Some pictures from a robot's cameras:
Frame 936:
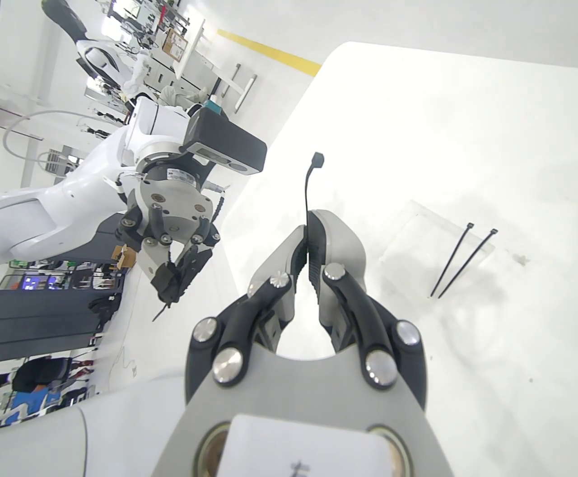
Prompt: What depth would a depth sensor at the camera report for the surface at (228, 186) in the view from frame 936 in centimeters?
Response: 218.8 cm

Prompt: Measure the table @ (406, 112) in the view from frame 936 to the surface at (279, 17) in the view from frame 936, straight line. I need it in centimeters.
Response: 305.3 cm

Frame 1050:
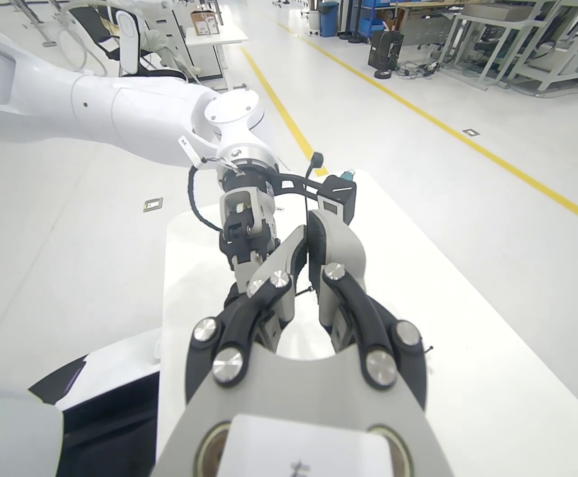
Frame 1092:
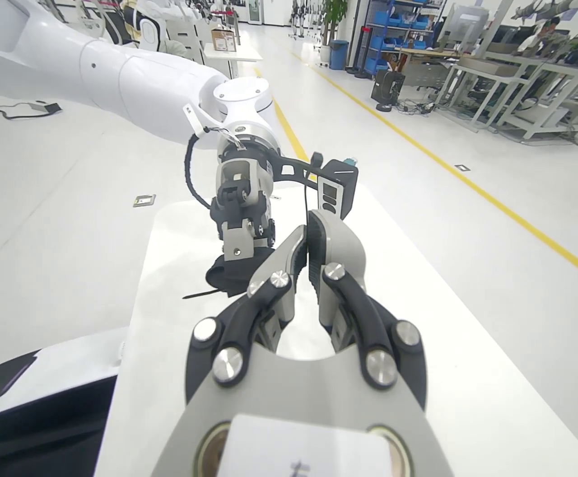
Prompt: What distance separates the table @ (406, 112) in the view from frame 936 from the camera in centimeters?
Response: 31.4 cm

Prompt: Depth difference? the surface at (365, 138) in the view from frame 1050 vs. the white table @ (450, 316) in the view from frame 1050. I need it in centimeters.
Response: 165.6 cm

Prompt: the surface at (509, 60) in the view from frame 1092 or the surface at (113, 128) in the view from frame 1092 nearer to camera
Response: The surface at (113, 128) in the view from frame 1092

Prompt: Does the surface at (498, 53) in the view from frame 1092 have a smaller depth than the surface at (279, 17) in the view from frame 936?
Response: No

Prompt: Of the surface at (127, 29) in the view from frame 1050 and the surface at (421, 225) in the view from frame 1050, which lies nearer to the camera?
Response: The surface at (421, 225) in the view from frame 1050

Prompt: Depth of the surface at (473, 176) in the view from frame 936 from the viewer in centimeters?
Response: 23.9 cm

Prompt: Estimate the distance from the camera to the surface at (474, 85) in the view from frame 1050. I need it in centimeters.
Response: 270.8 cm

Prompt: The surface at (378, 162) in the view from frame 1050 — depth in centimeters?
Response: 178.8 cm

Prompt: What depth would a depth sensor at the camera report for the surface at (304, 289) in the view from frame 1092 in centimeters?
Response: 40.7 cm

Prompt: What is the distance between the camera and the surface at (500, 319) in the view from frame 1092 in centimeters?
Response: 107.4 cm

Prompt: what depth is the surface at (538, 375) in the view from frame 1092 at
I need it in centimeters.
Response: 91.0 cm

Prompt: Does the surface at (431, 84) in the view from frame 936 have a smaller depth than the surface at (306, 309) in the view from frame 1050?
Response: Yes

